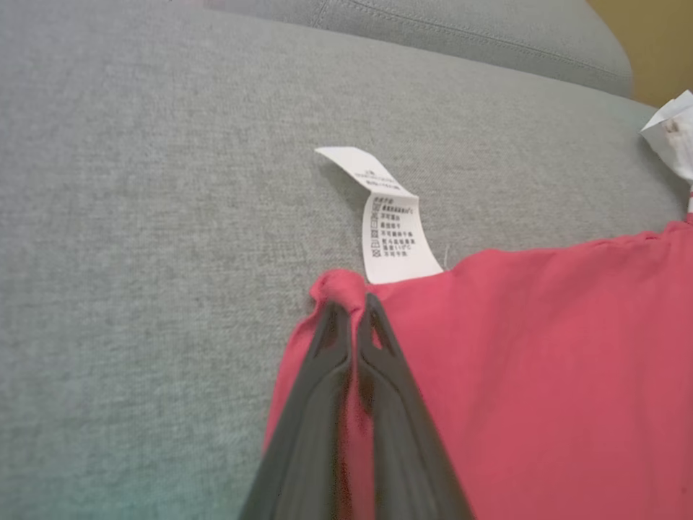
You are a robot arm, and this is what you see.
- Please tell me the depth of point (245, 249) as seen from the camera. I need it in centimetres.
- About 11.1 cm.
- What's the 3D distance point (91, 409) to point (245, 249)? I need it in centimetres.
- About 5.7 cm.
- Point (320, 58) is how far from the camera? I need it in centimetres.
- About 18.8 cm from the camera.
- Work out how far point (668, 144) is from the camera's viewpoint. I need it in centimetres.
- Around 24.5 cm.
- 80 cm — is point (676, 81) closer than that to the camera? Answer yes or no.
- yes
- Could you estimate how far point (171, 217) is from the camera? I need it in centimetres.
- It's about 11.0 cm away.
